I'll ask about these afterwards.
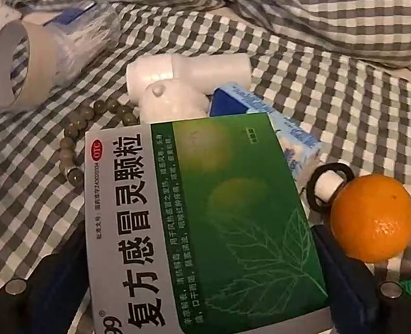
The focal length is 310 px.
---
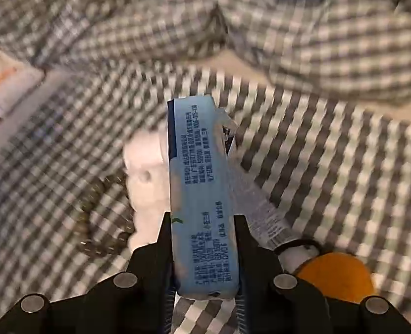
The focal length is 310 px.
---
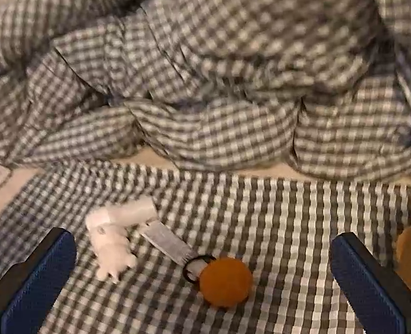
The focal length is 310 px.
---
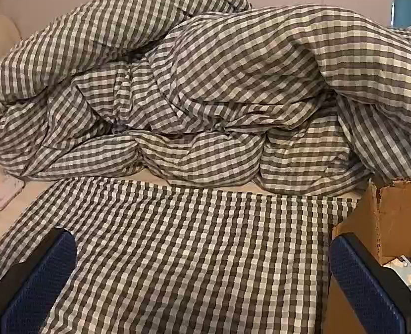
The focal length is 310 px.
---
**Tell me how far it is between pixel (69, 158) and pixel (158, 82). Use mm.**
270 mm.

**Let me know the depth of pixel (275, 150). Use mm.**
566 mm.

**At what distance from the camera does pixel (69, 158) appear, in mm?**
640 mm.

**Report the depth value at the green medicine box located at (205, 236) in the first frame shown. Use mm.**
97 mm.

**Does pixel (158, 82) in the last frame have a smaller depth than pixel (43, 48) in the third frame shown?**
No.

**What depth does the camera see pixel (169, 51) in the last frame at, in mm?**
581 mm.

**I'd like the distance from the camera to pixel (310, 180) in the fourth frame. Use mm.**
543 mm.

